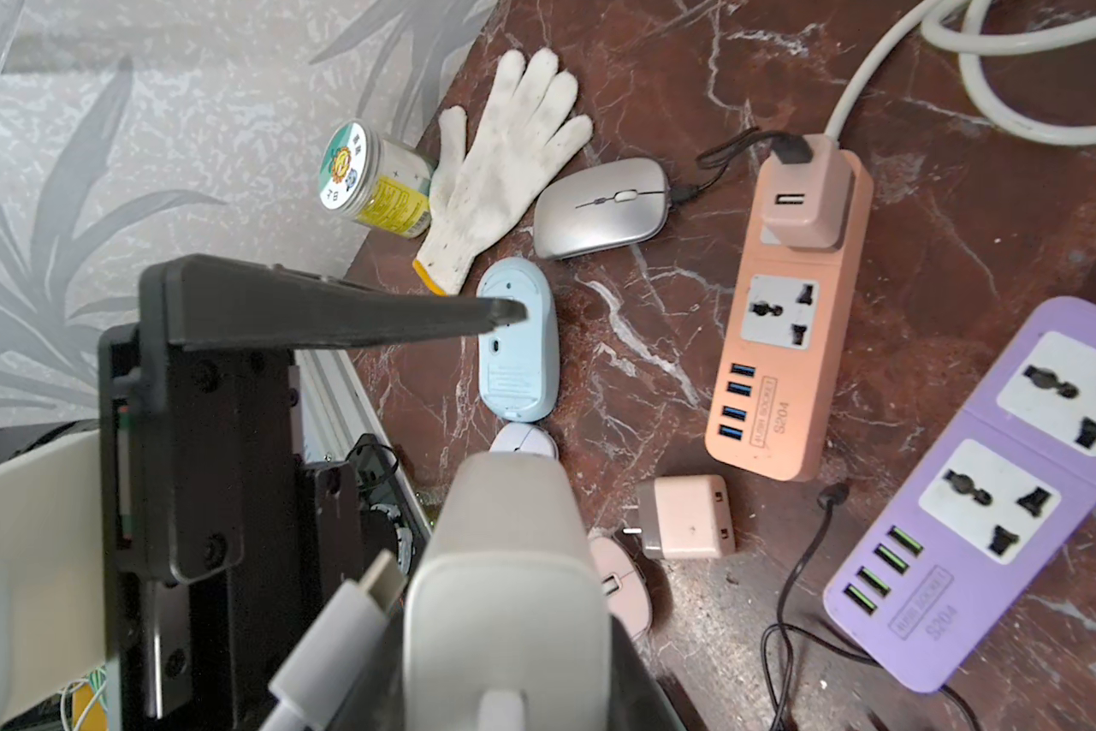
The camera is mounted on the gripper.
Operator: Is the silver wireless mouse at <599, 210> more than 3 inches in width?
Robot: nope
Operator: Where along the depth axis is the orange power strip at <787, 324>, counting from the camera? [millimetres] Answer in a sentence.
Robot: In camera coordinates, the orange power strip at <787, 324> has a depth of 296 millimetres.
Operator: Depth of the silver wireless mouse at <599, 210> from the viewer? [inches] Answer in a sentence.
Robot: Seen from the camera, the silver wireless mouse at <599, 210> lies at a depth of 15.6 inches.
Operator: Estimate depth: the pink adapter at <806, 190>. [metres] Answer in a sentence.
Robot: The pink adapter at <806, 190> appears at a camera distance of 0.258 metres.
